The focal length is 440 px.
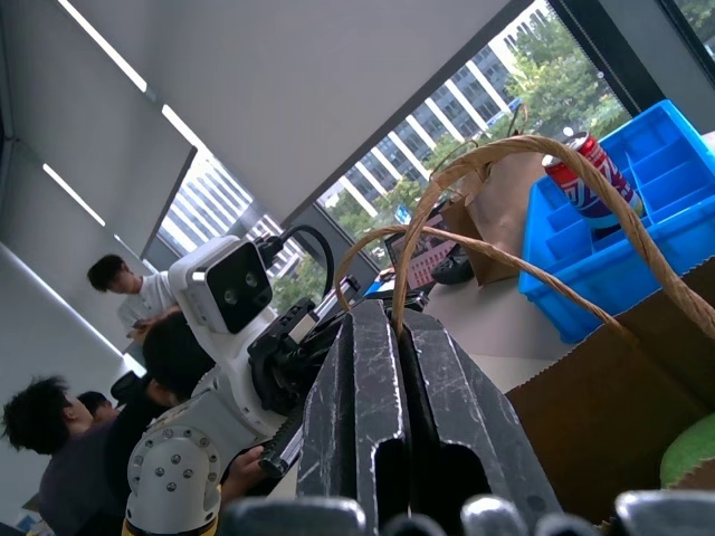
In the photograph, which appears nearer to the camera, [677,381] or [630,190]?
[677,381]

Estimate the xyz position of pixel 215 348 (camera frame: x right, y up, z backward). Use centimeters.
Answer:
(-7.9, -4.7, -25.4)

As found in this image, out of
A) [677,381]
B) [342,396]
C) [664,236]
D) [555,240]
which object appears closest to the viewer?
[342,396]

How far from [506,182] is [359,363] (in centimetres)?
64.2

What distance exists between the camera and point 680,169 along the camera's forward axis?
1.493 ft

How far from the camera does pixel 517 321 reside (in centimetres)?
57.7

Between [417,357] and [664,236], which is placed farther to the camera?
[664,236]

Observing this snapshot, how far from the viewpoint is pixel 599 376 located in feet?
0.779

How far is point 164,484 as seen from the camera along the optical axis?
0.262 m

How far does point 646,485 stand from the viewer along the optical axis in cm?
25.1

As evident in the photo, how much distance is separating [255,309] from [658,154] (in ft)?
1.628

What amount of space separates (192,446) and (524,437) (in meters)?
0.253

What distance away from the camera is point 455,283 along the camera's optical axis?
0.808 m

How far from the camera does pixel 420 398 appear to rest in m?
0.066

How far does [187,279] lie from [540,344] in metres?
0.405

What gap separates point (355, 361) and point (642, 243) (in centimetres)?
9.9

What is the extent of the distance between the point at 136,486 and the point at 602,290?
0.395 m

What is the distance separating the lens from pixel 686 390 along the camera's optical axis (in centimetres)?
23.0

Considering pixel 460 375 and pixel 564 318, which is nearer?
pixel 460 375

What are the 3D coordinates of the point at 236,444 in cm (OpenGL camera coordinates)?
(-7.2, -11.1, -27.4)

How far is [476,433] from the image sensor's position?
60 mm

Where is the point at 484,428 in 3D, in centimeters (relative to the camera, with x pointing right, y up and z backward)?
(1.8, -2.2, -6.1)

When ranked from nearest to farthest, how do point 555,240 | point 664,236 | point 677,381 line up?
point 677,381 < point 664,236 < point 555,240
